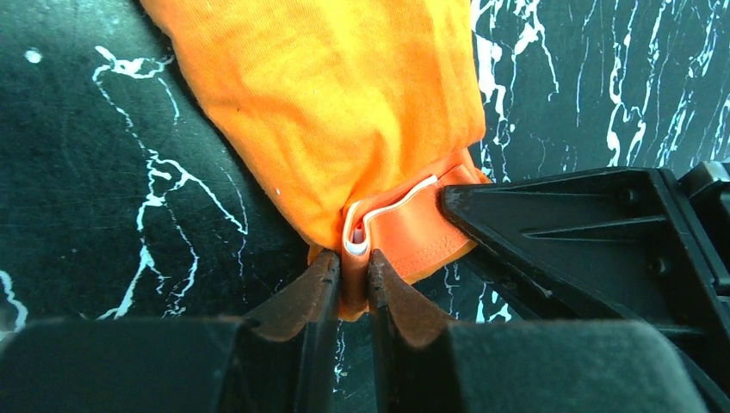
| the orange fabric at x=333, y=82 from gripper fingertips | 2.6 inches |
